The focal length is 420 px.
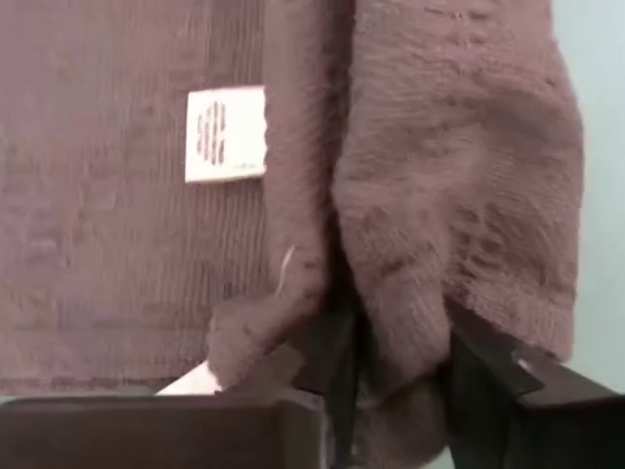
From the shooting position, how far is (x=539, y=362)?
65 mm

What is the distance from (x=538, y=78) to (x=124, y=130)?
107 mm

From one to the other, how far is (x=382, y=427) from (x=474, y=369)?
0.033 meters

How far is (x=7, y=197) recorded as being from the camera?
12.2 cm

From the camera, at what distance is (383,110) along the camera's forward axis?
89 mm

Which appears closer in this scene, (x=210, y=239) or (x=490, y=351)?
(x=490, y=351)

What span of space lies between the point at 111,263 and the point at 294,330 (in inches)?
2.24

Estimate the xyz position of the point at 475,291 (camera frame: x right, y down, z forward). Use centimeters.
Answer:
(3.7, 1.3, 9.1)

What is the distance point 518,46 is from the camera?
9.1cm

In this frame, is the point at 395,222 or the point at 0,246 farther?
the point at 0,246

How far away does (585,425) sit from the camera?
0.040m

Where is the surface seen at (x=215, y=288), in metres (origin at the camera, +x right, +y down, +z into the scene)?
(-0.025, 0.014, 0.112)

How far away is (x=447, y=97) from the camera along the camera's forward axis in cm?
9.0

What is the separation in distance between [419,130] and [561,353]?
0.197 ft

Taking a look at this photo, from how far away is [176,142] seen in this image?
11.9 centimetres

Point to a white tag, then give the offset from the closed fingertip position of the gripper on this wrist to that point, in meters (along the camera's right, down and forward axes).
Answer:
[225, 130], offset (-0.043, -0.048, 0.008)

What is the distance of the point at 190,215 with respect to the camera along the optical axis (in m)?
0.115
